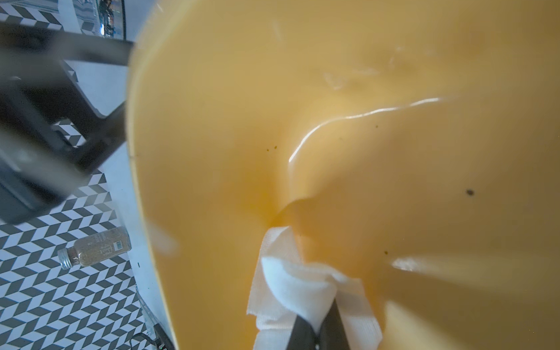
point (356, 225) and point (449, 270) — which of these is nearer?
point (449, 270)

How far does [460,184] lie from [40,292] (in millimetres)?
896

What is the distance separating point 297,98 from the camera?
0.089 m

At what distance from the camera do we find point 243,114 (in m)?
0.091

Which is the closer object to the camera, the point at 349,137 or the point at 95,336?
the point at 349,137

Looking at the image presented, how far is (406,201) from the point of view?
2.98 inches

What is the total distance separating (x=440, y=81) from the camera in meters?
0.058

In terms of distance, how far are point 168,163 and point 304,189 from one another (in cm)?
6.0

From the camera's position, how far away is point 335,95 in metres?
0.082

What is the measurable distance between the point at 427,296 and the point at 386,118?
0.066m

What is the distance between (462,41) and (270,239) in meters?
0.094

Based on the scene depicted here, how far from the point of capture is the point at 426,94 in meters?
0.061

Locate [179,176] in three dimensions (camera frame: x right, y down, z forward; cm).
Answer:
(-3.9, 0.1, 9.4)

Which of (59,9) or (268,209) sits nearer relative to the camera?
(268,209)

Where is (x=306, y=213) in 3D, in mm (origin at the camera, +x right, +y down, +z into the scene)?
(14, 19, 114)

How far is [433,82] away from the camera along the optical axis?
59 mm

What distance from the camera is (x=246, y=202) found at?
12.0 centimetres
